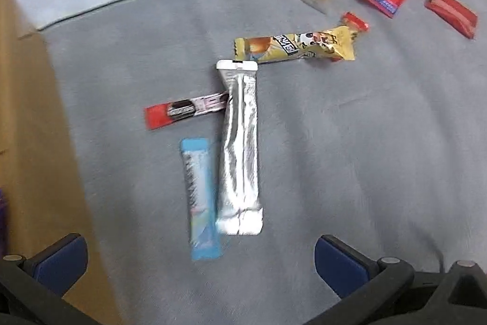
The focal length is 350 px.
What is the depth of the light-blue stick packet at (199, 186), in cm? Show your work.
True span ≈ 11.0 cm
Edges: (195, 138), (207, 259)
Span in the image = √((207 − 195)² + (259 − 138)²) = 122 px
Depth = focal length × true span ÷ span in the image = 350 × 11.0 ÷ 122 = 31.6 cm
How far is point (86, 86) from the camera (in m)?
0.352
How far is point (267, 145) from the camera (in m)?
0.322
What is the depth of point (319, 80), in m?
0.340
